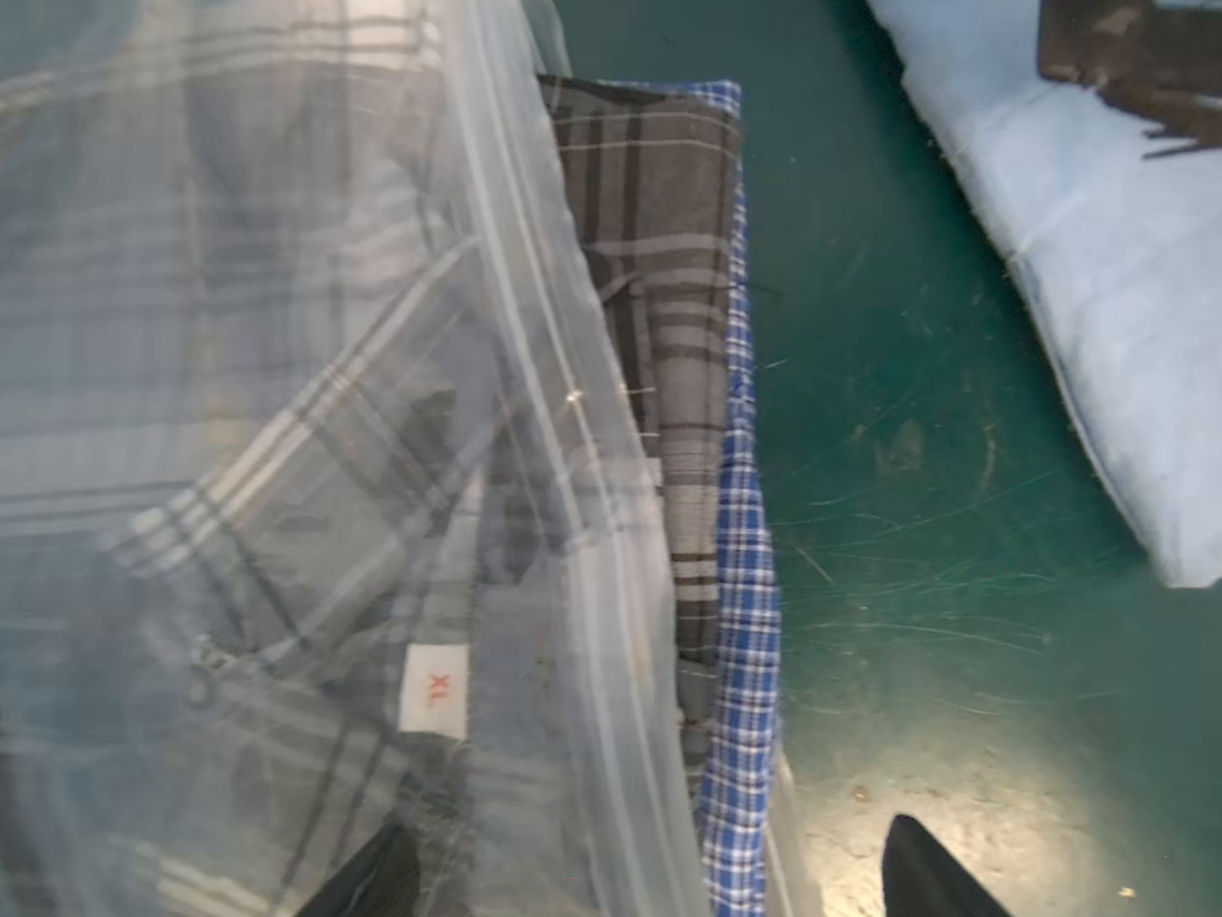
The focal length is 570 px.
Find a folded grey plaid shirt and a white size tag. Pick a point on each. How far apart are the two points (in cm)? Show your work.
Folded grey plaid shirt: at (661, 244), depth: about 14.2 cm
White size tag: at (434, 687), depth: about 13.5 cm
Offset across the image: about 11.4 cm
Depth offset = 14.2 - 13.5 = 0.7 cm
Straight-line distance = sqrt(offset across the image^2 + depth offset^2) = sqrt(11.4^2 + 0.7^2) = 11.4 cm
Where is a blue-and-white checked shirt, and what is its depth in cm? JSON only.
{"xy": [747, 572], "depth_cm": 14.9}
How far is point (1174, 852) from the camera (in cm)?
15.4
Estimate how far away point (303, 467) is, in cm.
14.1
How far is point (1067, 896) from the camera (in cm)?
15.5
